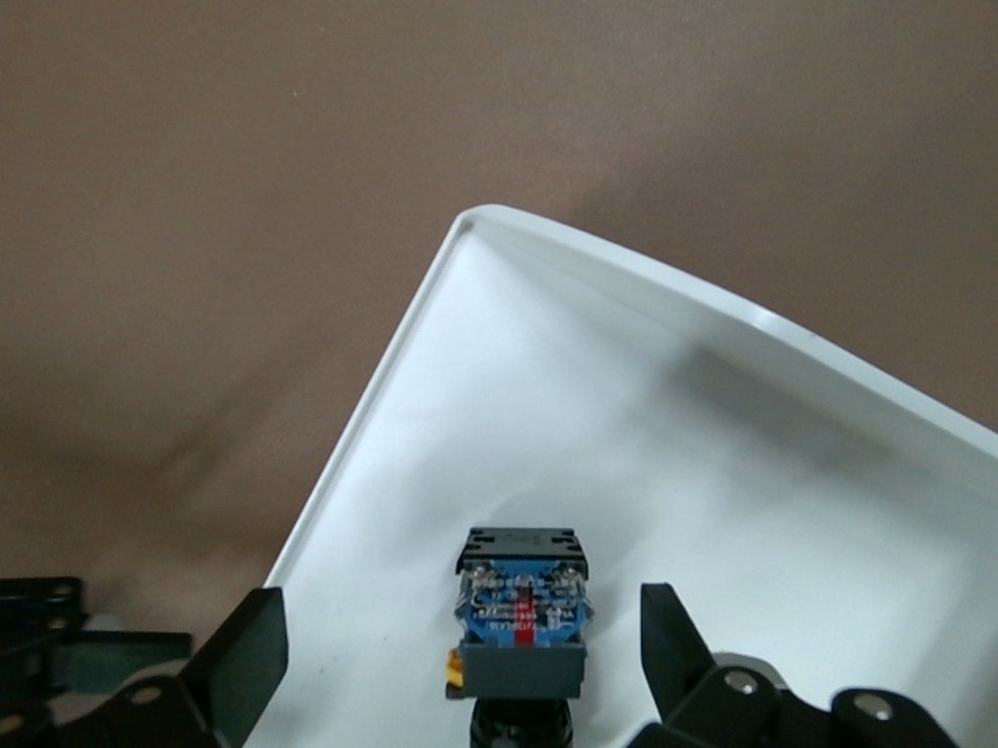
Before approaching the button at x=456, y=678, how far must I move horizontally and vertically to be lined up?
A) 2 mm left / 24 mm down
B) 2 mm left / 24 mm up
A
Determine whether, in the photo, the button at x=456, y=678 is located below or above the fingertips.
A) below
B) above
A
